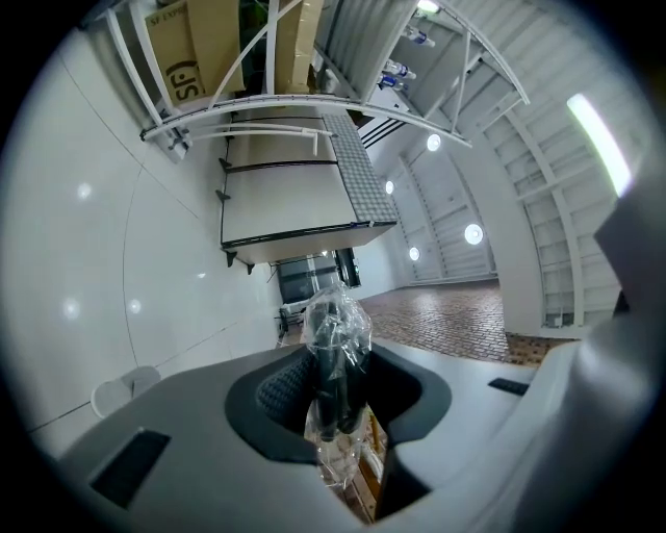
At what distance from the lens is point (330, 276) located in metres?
6.154

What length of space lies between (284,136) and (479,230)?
14.796 ft

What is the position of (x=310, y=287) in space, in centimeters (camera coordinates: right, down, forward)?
(-91.0, 94.7, 591.9)

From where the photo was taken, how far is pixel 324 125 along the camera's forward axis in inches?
70.56

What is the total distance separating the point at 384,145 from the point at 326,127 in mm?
4249

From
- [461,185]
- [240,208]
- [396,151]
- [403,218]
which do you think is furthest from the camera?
[403,218]

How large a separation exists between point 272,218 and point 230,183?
657 mm

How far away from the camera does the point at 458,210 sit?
4.145 m

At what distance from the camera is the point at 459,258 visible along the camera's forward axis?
4503 millimetres

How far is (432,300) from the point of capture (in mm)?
3326

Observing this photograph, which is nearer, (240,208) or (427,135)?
(240,208)

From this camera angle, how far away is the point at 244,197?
1.352 metres

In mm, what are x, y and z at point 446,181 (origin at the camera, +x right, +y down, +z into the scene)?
(3729, -2707, 4223)

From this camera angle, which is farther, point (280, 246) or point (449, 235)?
point (449, 235)

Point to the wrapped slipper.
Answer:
(336, 343)

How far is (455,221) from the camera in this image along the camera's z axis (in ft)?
14.340

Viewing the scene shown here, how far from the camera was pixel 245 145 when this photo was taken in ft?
4.754

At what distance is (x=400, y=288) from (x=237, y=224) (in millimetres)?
6431
